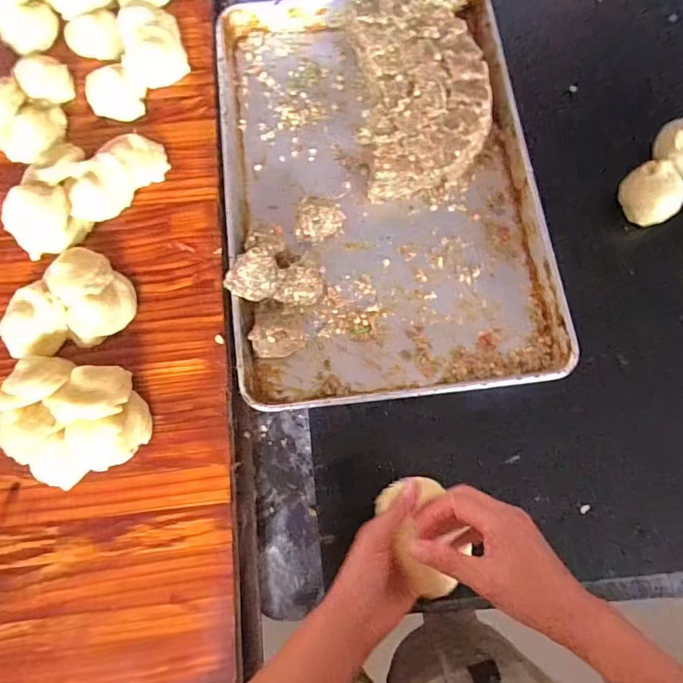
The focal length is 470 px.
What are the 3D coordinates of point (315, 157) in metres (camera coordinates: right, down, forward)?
(-0.038, -0.267, 0.678)

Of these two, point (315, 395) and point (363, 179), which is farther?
point (363, 179)

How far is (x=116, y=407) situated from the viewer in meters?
0.51

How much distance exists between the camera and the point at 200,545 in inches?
20.13

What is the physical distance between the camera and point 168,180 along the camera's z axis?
0.63 metres

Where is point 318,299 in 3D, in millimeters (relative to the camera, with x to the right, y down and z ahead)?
(-30, -55, 603)

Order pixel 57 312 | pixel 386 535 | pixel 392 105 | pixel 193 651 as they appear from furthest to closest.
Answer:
pixel 392 105 > pixel 57 312 > pixel 193 651 > pixel 386 535

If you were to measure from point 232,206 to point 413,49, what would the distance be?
1.110ft

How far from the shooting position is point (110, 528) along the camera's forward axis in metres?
0.52

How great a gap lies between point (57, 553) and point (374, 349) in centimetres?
42.5

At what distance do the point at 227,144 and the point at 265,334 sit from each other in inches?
10.96

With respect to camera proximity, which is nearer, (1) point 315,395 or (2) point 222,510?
(2) point 222,510

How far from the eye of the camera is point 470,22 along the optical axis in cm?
73.1

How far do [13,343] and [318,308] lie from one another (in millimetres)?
366

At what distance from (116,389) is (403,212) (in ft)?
1.42

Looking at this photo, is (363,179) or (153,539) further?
(363,179)

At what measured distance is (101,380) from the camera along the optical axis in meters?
0.51

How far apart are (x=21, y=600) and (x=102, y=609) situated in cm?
8.5

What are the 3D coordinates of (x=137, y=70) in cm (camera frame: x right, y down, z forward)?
(-27.8, -37.1, 63.9)

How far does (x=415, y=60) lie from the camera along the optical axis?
0.65 meters

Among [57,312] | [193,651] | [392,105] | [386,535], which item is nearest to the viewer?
[386,535]

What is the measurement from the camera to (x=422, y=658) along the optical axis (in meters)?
0.68

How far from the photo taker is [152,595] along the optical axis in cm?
49.9
